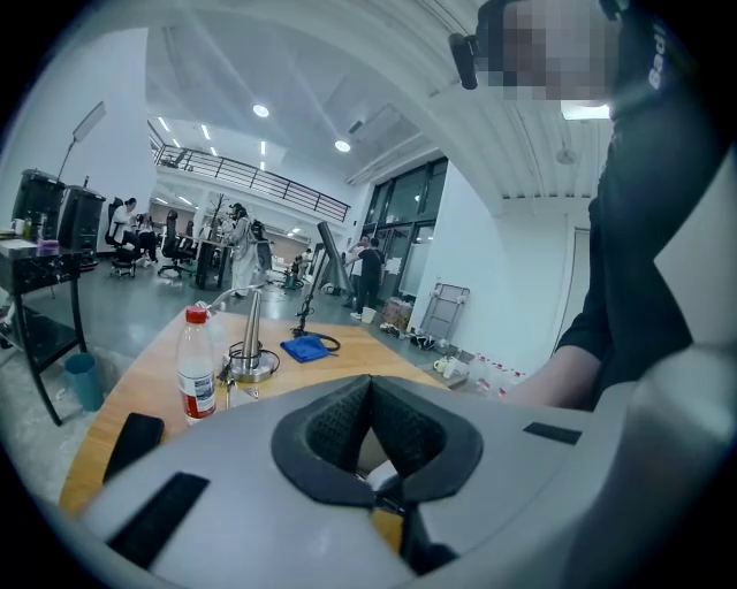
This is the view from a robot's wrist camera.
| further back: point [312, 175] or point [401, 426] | point [312, 175] |
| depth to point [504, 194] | 6.5 feet |
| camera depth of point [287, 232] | 16.2 feet |
